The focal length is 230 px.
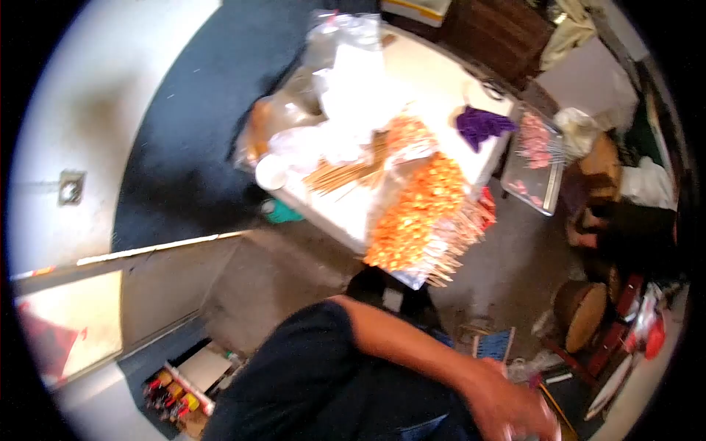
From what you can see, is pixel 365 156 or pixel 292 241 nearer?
pixel 365 156

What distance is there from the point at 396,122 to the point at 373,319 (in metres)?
0.58

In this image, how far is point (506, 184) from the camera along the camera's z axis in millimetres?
750

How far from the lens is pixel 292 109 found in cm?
66.9

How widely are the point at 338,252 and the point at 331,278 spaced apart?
18.5 centimetres

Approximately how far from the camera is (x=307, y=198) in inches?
29.47

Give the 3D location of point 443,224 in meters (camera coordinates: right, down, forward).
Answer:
(0.286, -0.006, 0.663)

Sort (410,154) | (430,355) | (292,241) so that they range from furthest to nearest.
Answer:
(292,241) → (410,154) → (430,355)

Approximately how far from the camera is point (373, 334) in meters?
0.24

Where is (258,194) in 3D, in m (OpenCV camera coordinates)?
(-0.462, -0.155, 1.049)

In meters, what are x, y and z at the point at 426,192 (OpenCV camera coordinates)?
(0.211, -0.096, 0.607)

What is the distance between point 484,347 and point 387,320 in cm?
101.7

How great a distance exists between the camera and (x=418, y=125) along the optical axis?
0.60 metres

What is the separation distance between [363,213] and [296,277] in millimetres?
807

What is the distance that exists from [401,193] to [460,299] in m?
0.83

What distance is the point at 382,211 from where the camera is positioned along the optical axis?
0.70m

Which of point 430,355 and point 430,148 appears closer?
point 430,355

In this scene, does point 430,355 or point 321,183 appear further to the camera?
point 321,183

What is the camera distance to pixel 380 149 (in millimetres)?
684

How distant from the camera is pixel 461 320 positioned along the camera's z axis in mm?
1130

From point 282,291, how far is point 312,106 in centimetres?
111.8

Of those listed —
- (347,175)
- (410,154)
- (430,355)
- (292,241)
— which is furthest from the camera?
(292,241)

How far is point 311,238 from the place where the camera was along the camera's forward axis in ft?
4.11
